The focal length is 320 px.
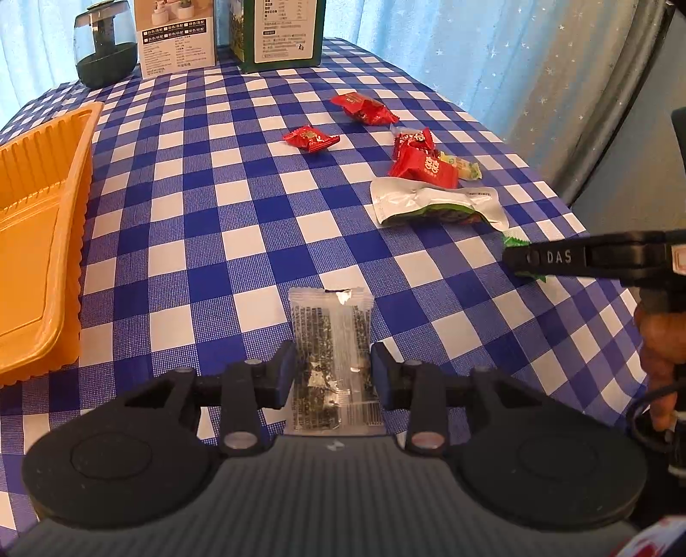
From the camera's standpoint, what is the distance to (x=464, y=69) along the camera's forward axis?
713 millimetres

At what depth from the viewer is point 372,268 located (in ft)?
0.707

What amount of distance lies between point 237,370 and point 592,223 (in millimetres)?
1273

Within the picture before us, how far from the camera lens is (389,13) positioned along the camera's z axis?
615mm

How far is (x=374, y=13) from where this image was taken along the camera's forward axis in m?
0.617

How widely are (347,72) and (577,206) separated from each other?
1.063 meters

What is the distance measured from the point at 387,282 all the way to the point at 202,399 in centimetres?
14.8

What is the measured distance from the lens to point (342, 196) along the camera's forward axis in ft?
0.839

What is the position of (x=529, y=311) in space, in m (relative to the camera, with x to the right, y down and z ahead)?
(0.146, 0.030, 0.208)

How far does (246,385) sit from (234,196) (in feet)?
0.628

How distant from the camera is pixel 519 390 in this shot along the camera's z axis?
0.247 ft

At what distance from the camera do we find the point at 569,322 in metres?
0.205

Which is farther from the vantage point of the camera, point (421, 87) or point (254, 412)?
point (421, 87)

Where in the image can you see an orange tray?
[43,239]

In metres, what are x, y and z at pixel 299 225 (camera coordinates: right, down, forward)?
(-0.026, -0.034, 0.233)

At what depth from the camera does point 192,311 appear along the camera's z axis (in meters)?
0.181

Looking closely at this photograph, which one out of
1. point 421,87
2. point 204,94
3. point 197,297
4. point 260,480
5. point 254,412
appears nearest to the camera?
point 260,480
